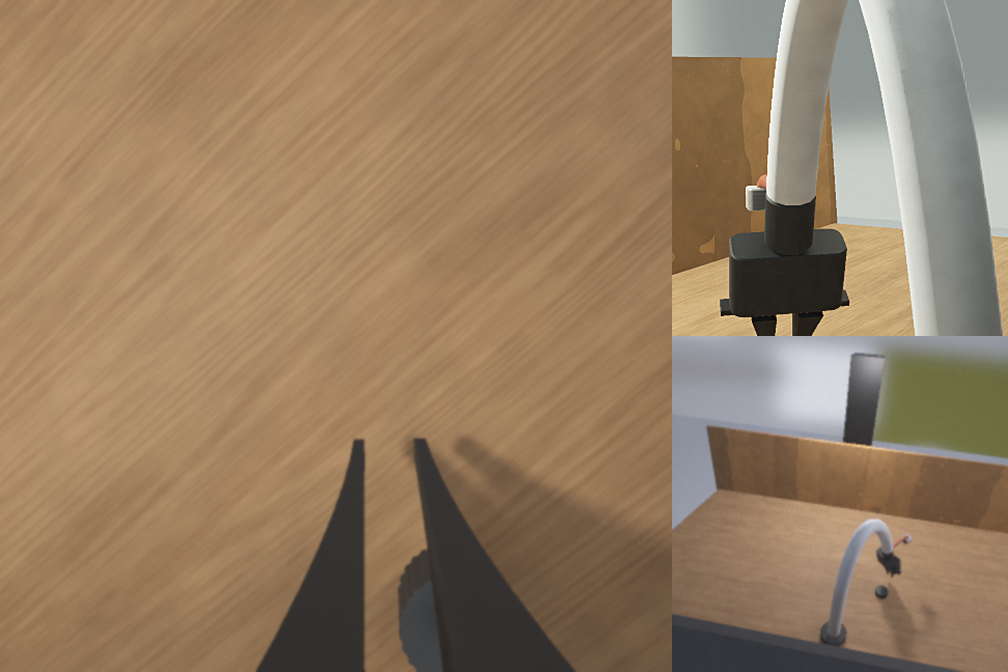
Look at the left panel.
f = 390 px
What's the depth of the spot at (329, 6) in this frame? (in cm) 18.5
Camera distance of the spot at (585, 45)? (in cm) 16.9
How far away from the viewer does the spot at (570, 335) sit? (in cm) 17.4
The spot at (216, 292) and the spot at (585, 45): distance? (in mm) 207
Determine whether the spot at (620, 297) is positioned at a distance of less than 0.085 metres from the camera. no
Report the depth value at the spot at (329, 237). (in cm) 18.8
